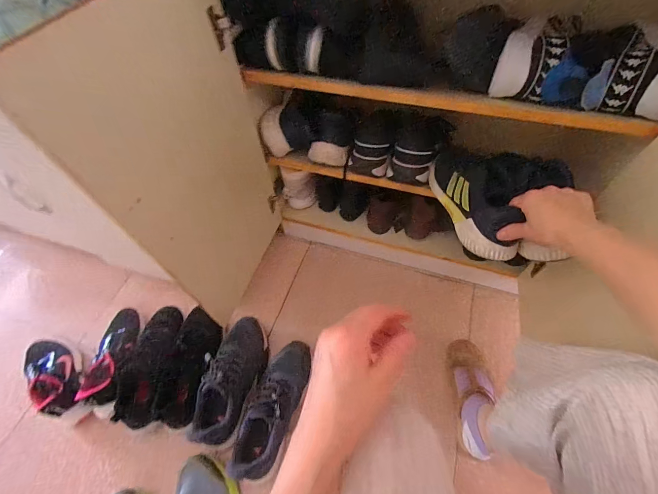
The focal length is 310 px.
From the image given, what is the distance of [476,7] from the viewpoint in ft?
1.58

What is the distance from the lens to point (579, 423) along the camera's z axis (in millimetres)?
303

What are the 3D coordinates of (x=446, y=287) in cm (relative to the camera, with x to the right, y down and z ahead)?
(34.1, 11.7, 90.0)

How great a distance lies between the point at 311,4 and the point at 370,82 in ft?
0.50

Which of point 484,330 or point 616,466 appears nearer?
point 616,466

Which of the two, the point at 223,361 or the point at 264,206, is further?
the point at 264,206

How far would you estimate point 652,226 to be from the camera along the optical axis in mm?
458

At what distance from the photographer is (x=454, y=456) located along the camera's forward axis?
66.9 cm

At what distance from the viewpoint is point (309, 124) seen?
0.71m

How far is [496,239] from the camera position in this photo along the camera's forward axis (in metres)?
0.50

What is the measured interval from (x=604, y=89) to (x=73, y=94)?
71.3cm

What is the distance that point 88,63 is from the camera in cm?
39.8

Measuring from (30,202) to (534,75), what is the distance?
1.01m

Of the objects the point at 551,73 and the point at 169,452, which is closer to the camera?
the point at 551,73

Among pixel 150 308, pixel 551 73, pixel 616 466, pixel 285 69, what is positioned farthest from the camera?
pixel 150 308

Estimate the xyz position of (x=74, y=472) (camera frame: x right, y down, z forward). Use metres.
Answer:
(-0.566, 0.502, 0.689)

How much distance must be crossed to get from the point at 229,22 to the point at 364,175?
15.12 inches

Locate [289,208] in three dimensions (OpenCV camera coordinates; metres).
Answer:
(-0.124, -0.119, 0.962)

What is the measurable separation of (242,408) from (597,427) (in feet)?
2.13

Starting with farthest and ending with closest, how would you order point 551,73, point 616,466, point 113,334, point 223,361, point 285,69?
1. point 113,334
2. point 223,361
3. point 285,69
4. point 551,73
5. point 616,466

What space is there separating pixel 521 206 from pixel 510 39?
26.0cm

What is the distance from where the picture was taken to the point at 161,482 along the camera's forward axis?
0.71 metres

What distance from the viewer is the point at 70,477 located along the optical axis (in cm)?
68.7
